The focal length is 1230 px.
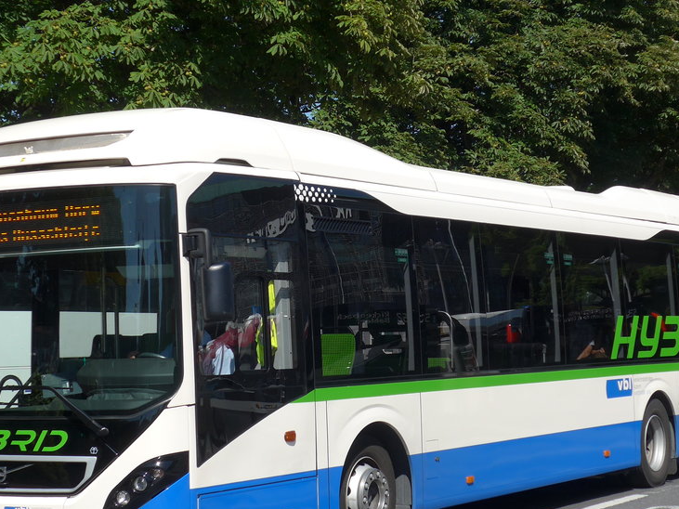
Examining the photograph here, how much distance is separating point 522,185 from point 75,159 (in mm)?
5449

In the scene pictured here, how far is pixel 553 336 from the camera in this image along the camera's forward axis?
1181 cm

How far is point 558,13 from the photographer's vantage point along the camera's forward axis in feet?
89.1

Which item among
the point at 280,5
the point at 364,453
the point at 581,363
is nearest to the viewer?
the point at 364,453

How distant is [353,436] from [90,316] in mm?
2367

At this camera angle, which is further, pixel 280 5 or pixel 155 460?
pixel 280 5

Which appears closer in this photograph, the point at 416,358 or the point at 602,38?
the point at 416,358

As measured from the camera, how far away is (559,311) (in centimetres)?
1194

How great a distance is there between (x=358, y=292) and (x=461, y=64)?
16.9 m

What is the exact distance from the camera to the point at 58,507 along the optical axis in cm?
745

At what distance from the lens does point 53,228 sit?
306 inches

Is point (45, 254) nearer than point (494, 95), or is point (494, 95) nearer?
point (45, 254)

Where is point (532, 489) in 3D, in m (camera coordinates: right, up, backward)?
(2.18, -2.65, -13.82)

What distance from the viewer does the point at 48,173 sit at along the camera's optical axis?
25.8 feet

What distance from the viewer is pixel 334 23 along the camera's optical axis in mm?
17926

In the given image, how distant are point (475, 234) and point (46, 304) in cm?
433

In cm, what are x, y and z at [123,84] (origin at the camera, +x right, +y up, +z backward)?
(-298, 233, -1699)

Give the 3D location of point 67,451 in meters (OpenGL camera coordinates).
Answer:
(-1.65, -1.19, -7.47)

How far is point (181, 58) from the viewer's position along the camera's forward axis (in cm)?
1731

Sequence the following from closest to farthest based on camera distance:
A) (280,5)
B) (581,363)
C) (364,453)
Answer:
(364,453)
(581,363)
(280,5)

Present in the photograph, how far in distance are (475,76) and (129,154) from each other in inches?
726

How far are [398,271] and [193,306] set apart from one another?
2574 mm

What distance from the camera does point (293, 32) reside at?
1717 cm
